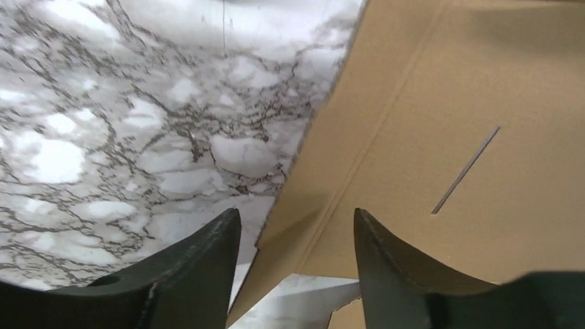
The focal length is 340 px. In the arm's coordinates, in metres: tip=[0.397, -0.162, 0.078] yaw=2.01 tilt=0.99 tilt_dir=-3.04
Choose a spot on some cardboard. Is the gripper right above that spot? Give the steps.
Cardboard: pixel (475, 136)
Spot straight below the gripper: (253, 207)
Gap right in the image ≈ 0.105 m
Gap up in the image ≈ 0.041 m
Image right, in the arm's axes = (cos(yaw), sin(yaw)) = (cos(2.01), sin(2.01)) = (-0.425, 0.905)
Image up, in the arm's axes = (-sin(yaw), cos(yaw)) = (-0.905, -0.425)
Move = gap right × image right + gap up × image up = 0.105 × (-0.425, 0.905) + 0.041 × (-0.905, -0.425) = (-0.082, 0.078) m
New position = tip + move = (0.397, -0.162) + (-0.082, 0.078) = (0.315, -0.084) m
Distance to move = √((-0.082)² + 0.078²) = 0.113 m
Lined up (within 0.02 m)? 0.113 ≥ 0.02, so no
